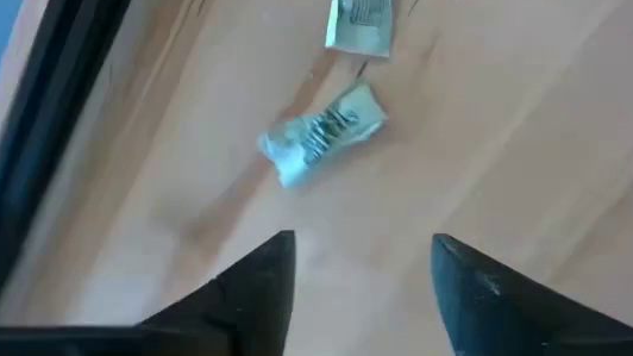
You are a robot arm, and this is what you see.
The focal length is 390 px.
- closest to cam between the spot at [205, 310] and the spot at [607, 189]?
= spot at [205, 310]
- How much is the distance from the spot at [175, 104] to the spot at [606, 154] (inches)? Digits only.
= 8.3
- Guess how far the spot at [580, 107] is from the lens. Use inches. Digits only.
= 6.8
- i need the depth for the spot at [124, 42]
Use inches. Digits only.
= 7.5
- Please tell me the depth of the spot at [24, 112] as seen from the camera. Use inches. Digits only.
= 7.5
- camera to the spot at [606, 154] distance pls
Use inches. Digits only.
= 6.9
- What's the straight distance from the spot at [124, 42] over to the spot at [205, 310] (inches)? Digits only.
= 6.7
